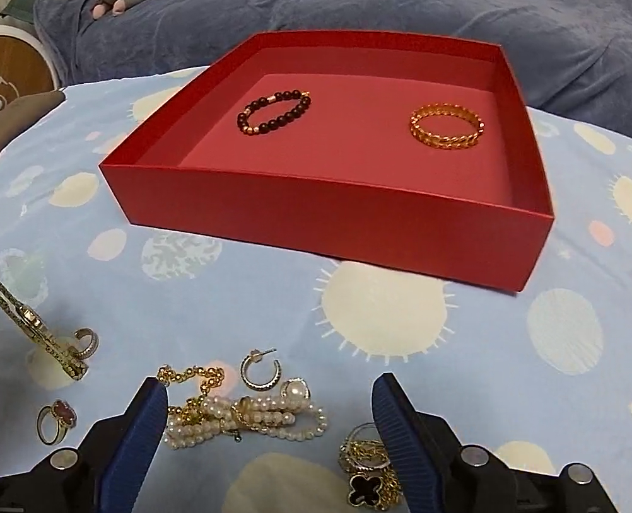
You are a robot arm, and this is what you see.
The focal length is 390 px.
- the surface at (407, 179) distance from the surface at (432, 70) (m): 0.160
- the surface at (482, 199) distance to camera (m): 0.221
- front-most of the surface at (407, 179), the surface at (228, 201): surface at (228, 201)
